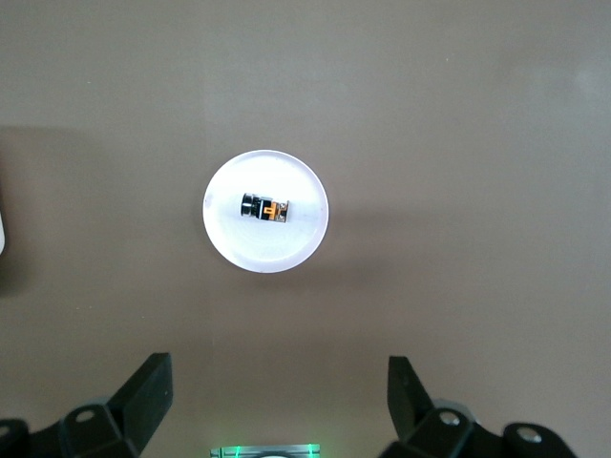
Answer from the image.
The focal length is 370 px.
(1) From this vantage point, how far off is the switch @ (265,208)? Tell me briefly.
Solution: It's about 0.538m away.
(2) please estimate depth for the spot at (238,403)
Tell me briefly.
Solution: Looks like 0.613m.
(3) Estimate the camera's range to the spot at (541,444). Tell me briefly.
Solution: 0.092m or so.
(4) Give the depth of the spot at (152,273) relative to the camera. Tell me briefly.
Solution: 0.565m, roughly.
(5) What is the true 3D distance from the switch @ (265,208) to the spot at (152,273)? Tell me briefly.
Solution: They're about 0.204m apart.
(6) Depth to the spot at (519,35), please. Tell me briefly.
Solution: That's 0.511m.
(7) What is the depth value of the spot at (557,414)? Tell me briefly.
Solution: About 0.619m.
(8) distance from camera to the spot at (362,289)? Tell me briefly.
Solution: I'd say 0.579m.
